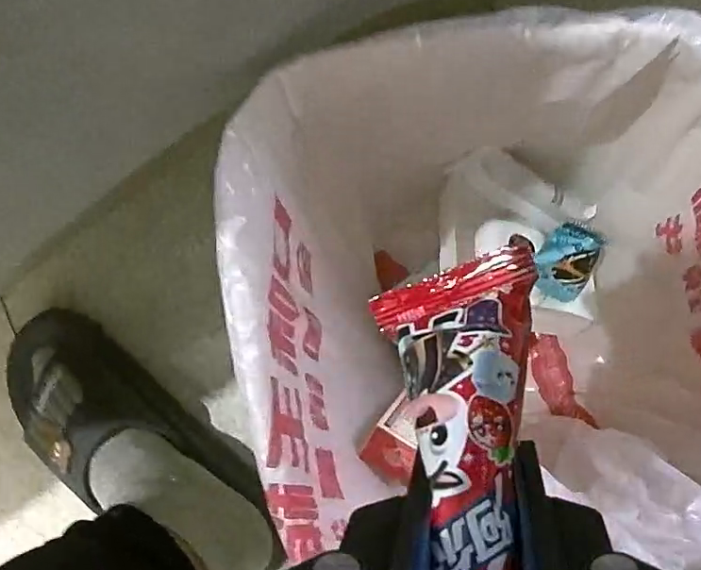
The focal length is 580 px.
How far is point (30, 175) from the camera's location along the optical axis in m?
0.181

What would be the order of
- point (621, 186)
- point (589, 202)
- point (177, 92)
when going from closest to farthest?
point (177, 92), point (621, 186), point (589, 202)

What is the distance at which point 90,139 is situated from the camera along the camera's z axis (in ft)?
0.611

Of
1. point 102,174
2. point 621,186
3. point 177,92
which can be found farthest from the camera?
point 621,186

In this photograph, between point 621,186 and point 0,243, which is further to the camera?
point 621,186

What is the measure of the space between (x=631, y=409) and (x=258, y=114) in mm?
262

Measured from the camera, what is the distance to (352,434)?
28.7 cm

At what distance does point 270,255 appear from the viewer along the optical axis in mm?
227

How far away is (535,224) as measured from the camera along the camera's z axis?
0.354 metres

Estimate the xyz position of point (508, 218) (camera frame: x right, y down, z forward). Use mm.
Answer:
(100, -43, 360)

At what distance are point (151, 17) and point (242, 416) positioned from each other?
346mm

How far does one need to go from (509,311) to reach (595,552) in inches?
2.07

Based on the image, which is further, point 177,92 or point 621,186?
point 621,186

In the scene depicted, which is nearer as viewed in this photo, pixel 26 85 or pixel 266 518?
pixel 26 85

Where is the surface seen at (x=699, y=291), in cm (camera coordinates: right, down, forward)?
(17.6, 0.2, 25.6)

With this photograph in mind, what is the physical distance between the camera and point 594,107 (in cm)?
24.0

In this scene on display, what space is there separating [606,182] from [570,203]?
0.030 meters

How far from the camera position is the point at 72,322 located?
43.4cm

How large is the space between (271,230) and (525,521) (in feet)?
0.551

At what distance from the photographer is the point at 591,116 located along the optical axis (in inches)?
10.22

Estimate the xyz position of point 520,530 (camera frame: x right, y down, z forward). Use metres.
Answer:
(0.027, 0.041, 0.088)

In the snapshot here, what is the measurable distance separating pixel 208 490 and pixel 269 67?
28.7 cm

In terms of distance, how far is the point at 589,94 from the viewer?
8.86 inches
